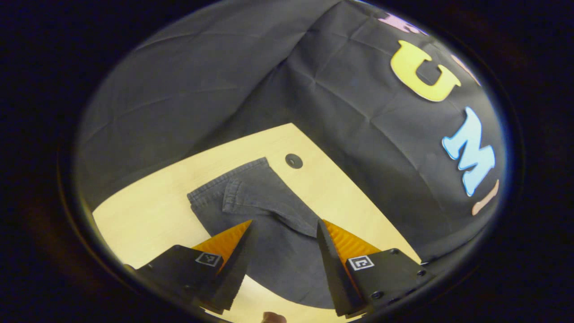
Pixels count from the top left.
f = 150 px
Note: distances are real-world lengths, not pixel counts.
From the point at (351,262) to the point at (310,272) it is 26.4 cm.
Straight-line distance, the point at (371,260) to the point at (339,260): 2.0 cm.
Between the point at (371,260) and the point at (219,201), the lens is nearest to the point at (371,260).
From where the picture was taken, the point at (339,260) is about 6.4 cm away.
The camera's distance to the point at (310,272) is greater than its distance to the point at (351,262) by 16.9 cm.
